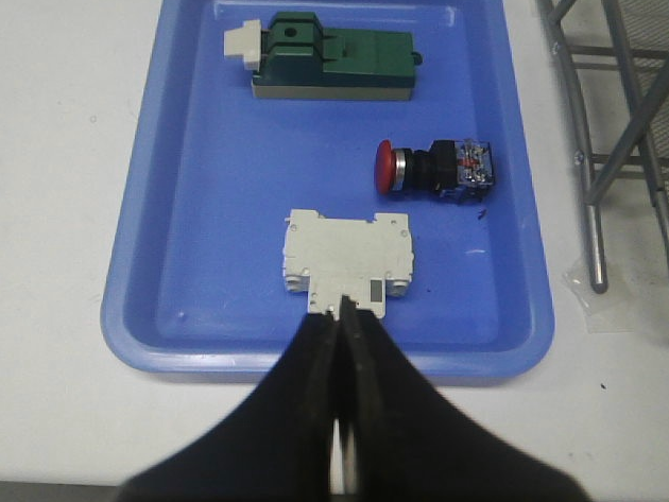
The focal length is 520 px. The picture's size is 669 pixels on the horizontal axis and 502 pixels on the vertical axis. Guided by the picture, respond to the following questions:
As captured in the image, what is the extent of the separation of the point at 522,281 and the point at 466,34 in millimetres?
220

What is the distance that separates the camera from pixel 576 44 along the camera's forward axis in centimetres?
41.7

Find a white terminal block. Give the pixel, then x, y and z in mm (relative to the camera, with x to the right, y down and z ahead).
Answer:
(347, 265), at (8, 9, 308)

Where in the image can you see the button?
(434, 170)

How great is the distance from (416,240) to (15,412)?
0.27 m

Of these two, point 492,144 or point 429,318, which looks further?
point 492,144

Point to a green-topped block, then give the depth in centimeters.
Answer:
[331,61], 37.1 centimeters

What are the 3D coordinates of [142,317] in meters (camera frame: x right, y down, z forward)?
(-0.114, 0.040, 0.314)

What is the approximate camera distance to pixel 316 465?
0.252 ft

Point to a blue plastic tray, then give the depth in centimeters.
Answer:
[210, 346], 30.4 centimeters

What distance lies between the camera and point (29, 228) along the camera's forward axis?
35.4 cm

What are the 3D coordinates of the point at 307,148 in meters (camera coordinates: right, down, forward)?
(-0.020, -0.076, 0.379)

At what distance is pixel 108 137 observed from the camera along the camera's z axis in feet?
1.25

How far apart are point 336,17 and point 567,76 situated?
0.19 m

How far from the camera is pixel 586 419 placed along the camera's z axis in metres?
0.32

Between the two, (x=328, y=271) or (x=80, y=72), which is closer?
(x=328, y=271)

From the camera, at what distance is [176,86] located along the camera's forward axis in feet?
1.24

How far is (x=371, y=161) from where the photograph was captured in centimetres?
37.7

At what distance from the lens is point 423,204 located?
36.4cm

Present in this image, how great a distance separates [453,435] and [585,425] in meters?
0.29

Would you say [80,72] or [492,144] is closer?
[492,144]
